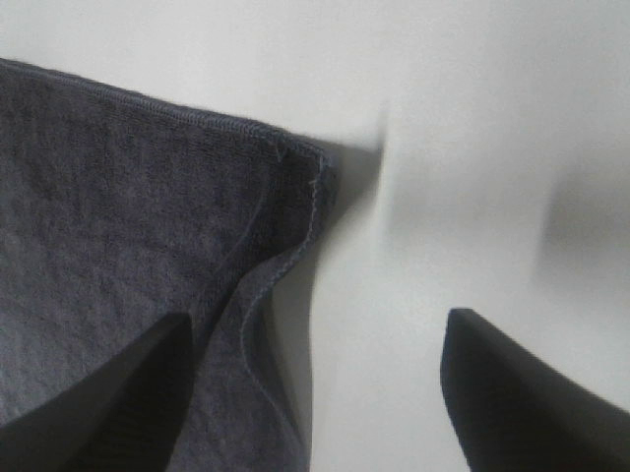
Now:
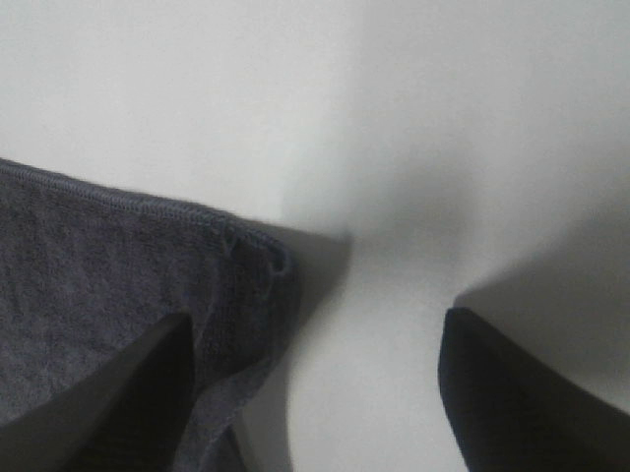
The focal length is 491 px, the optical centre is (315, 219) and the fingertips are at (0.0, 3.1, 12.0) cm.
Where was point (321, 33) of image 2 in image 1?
out of view
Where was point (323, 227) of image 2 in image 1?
[361, 141]
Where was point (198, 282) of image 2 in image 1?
[248, 187]
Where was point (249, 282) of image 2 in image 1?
[293, 187]
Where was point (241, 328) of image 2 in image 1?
[282, 226]
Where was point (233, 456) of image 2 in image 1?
[262, 327]
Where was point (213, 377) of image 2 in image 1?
[254, 263]
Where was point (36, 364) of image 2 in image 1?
[90, 262]
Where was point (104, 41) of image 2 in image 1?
out of view
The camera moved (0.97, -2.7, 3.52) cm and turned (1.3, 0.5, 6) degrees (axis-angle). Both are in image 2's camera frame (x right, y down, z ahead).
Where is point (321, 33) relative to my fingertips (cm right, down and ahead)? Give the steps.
In image 1: out of view, so can't triangulate
Estimated depth ≈ 11.9 cm
Right of the camera = (x - centre x) * depth / focal length = (321 - 315) * 11.9 / 491 = 0.1 cm
Down from the camera = (y - centre y) * depth / focal length = (33 - 219) * 11.9 / 491 = -4.5 cm
Offset = (right, down, depth) - fingertips = (0.1, -4.5, 11.9) - (0.0, 3.1, 12.0) = (0.1, -7.6, -0.1) cm
Is that point where the fingertips would close? no
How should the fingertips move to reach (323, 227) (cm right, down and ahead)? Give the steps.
In image 1: (361, 141)
Lens distortion: small
Corrected for the turn = (361, 141) rotated by (-1.3, -0.5, -6) degrees = (349, 148)
Shift in y = 148 - 227 = -79 px
Pixels from centre = 148 - 219 = -71 px
Depth = (focal length * move down - pixels from centre * move ahead) / shift = (491 * (-2.7) - (-71) * 3.52) / (-79) = (-1325.7 - (-249.92)) / (-79) = -1075.78 / (-79) = 13.6 cm
Right of the camera = (x - centre x) * depth / focal length = (323 - 315) * 13.6 / 491 = 0.2 cm
Down from the camera = (y - centre y) * depth / focal length = (227 - 219) * 13.6 / 491 = 0.2 cm
Offset = (right, down, depth) - fingertips = (0.2, 0.2, 13.6) - (0.0, 3.1, 12.0) = (0.2, -2.9, 1.6) cm
Is that point where the fingertips would close? no
